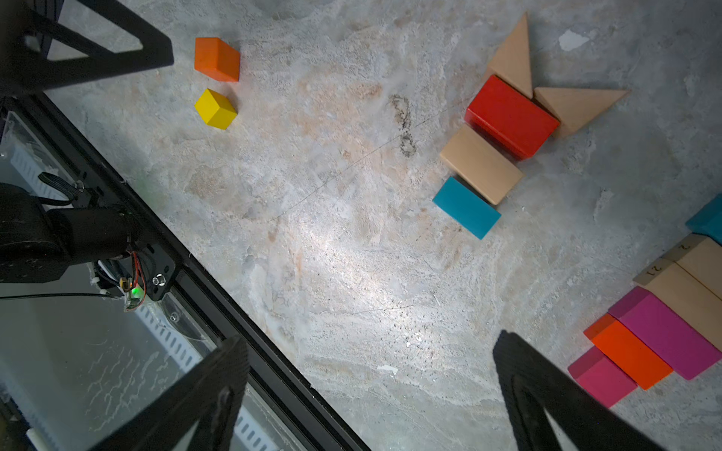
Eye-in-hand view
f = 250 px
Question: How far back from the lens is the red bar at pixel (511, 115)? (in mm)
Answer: 194 mm

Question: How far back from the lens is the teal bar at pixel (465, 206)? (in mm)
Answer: 209 mm

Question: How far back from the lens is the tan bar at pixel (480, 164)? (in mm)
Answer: 199 mm

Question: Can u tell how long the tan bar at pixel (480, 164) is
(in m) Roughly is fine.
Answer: 0.06 m

